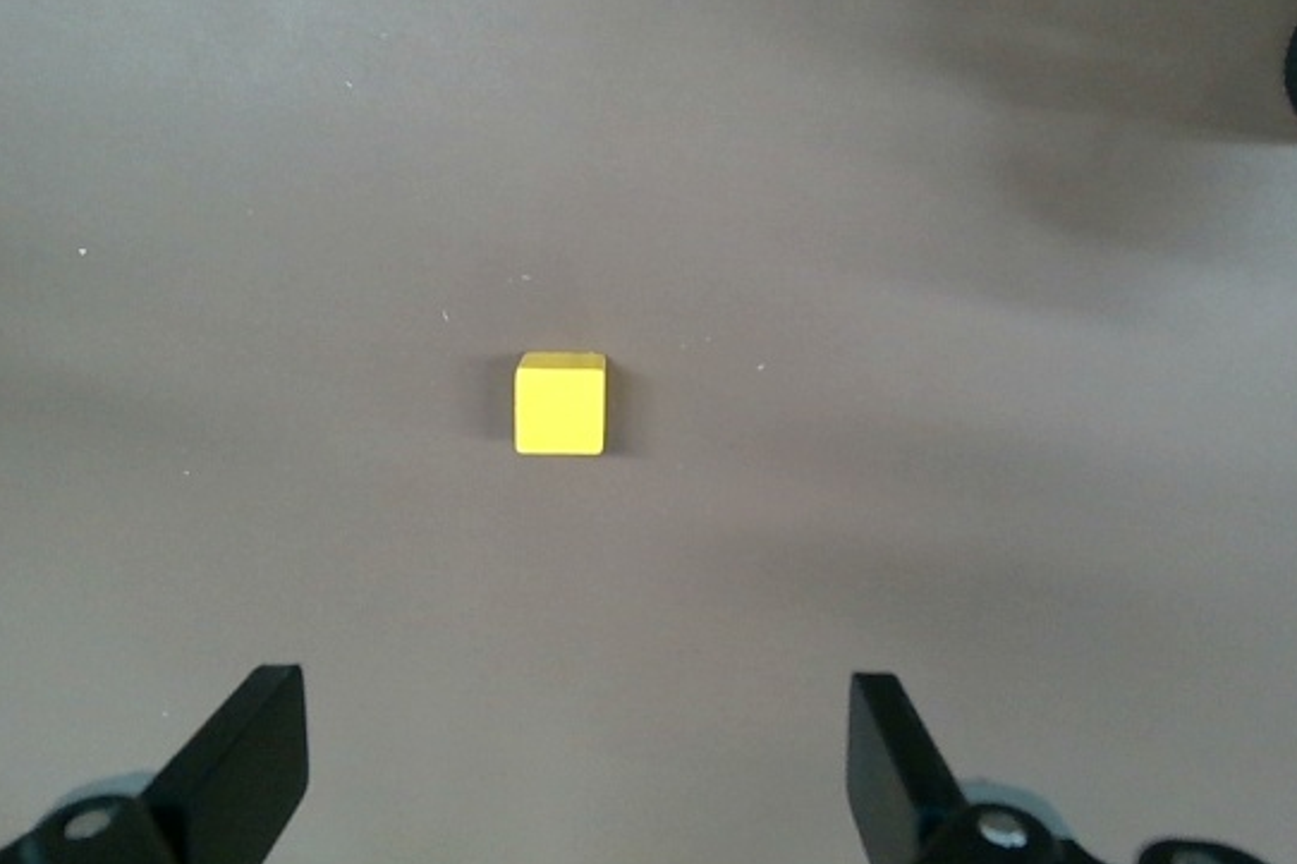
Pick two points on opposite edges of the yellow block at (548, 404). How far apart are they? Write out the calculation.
Real span ≈ 5.2 cm
Edge pixels: (513, 404), (606, 404)
Span in pixels = 606 − 513 = 93 px
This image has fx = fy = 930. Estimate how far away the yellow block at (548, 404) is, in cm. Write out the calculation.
Depth = focal length × real span ÷ span in pixels = 930 × 5.2 ÷ 93 = 52.0 cm
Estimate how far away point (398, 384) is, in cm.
56.3
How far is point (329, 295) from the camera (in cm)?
55.2
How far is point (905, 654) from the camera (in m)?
0.599
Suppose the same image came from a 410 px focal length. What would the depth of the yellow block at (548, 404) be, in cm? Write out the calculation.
Depth = focal length × real span ÷ span in pixels = 410 × 5.2 ÷ 93 = 22.9 cm
